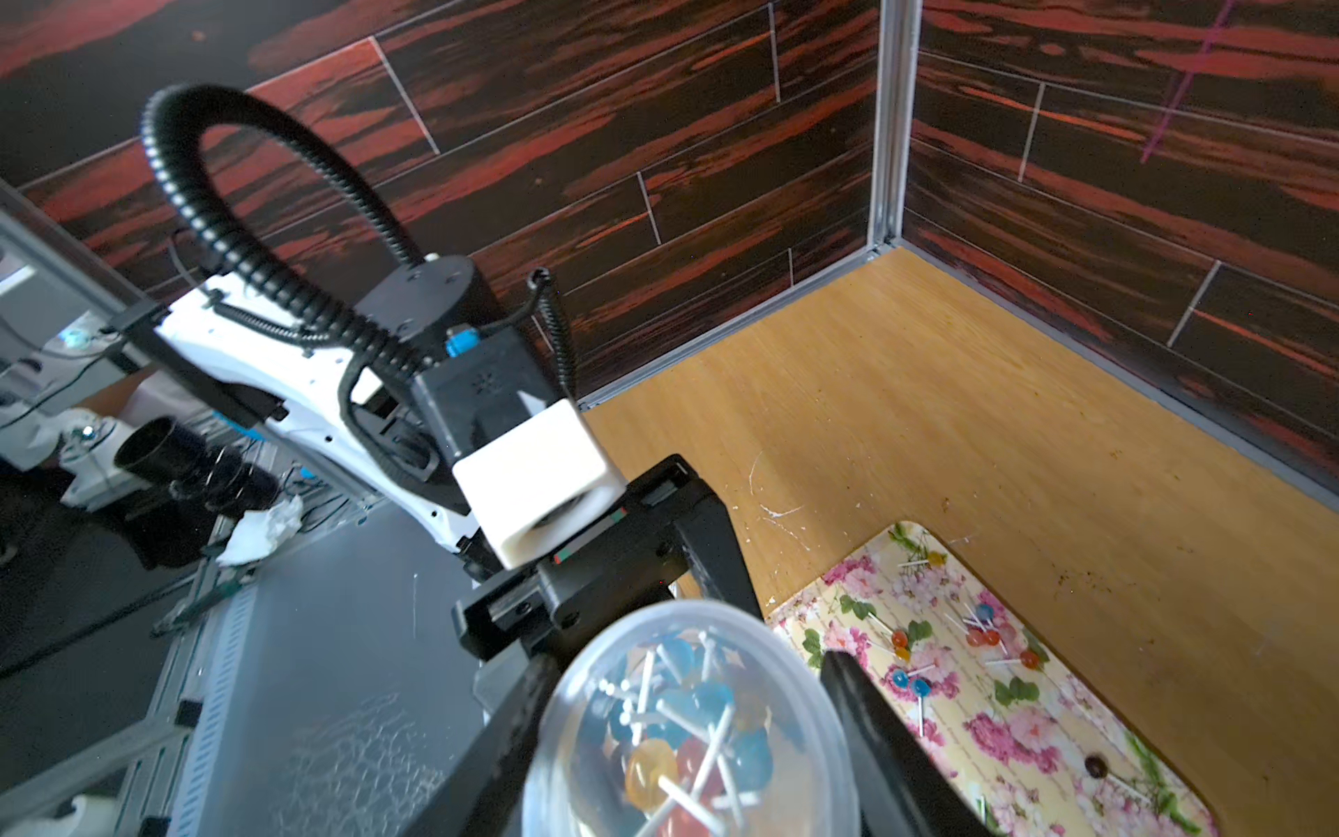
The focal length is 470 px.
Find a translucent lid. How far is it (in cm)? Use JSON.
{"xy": [708, 690], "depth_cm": 8.9}
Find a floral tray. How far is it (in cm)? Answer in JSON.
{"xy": [1029, 745], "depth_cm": 38.5}
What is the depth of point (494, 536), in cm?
10.7
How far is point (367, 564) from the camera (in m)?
0.693
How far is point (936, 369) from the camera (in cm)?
64.5
